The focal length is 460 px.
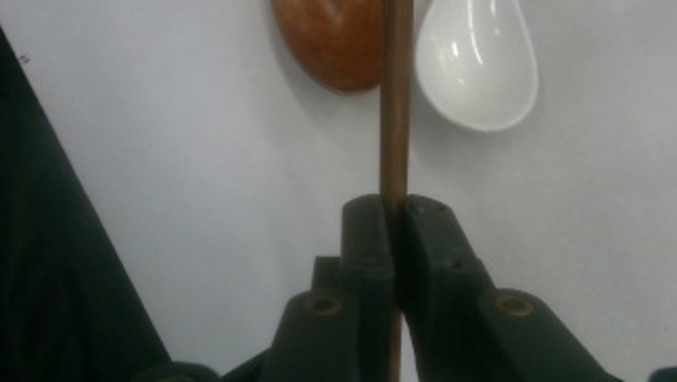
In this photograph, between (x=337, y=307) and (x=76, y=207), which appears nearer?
(x=337, y=307)

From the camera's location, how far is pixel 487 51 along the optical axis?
6.03 inches

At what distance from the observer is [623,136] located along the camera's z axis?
170 mm

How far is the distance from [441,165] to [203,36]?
0.317ft

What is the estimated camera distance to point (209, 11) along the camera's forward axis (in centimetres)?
16.2

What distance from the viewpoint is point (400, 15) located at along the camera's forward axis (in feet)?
0.271

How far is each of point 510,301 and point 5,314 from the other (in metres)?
0.210

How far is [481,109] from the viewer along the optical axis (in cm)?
14.6

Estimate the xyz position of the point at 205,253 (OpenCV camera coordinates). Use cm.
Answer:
(-4.6, 2.2, 15.9)

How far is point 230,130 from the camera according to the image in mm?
161

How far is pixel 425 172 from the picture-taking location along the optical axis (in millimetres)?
165

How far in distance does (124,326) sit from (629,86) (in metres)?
0.233

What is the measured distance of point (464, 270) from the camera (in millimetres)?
69

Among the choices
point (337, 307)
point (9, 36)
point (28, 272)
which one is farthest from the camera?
point (28, 272)

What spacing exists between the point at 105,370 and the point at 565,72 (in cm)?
23.0

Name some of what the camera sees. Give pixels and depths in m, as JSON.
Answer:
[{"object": "brown wooden chopstick", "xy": [393, 76], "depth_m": 0.084}]

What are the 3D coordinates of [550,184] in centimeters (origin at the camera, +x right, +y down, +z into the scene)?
(8.0, -0.2, 16.8)

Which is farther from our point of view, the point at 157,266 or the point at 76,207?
the point at 76,207
